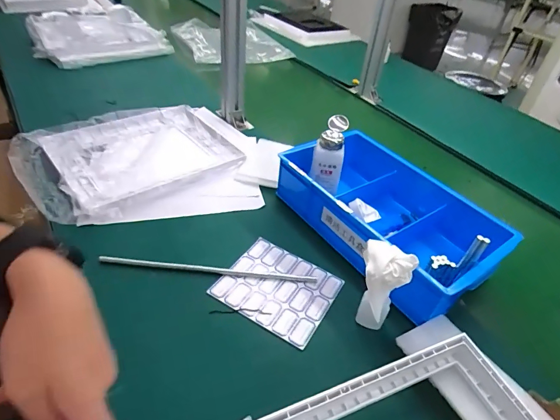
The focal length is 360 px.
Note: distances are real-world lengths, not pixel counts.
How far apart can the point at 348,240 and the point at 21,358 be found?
39.5 centimetres

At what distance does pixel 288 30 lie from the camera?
1.420 meters

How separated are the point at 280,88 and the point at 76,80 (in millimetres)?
640

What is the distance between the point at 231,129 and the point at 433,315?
22.60 inches

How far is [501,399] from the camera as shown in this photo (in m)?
0.358

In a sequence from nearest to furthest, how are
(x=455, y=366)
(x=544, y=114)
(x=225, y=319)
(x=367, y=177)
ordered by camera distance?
(x=455, y=366), (x=225, y=319), (x=367, y=177), (x=544, y=114)

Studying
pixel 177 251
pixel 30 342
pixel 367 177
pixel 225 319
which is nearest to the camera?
pixel 30 342

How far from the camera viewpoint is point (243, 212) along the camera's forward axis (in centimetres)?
61.8

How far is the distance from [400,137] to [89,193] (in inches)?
30.92

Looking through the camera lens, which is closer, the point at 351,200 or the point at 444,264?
the point at 444,264

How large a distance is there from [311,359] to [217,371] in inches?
4.30

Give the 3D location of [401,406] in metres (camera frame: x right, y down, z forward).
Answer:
(0.134, 0.216, 0.391)

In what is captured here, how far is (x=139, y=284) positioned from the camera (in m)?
0.487

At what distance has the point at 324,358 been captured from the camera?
16.97 inches

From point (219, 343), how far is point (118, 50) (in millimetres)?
1001

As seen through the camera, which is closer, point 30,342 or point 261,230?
point 30,342

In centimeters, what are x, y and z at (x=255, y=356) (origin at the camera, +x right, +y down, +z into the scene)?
(-2.7, 17.1, 42.5)

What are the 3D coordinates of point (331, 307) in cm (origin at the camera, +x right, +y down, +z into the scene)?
(7.1, 13.2, 48.7)

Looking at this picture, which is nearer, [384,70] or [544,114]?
[544,114]

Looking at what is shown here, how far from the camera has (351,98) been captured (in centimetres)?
105.4

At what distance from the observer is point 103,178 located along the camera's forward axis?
25.59 inches

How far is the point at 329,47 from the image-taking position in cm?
139.6

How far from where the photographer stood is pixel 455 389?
378 millimetres
